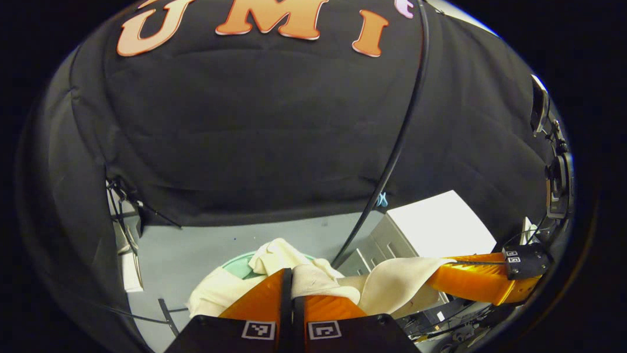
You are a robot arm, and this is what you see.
the grey floor @ (182, 256) range from camera ... 74 centimetres
the white appliance @ (433, 226) range from camera ... 50 centimetres
point (172, 302) range from camera ... 48 centimetres
point (319, 88) range from camera ... 65 centimetres
point (352, 264) range from camera ... 71 centimetres
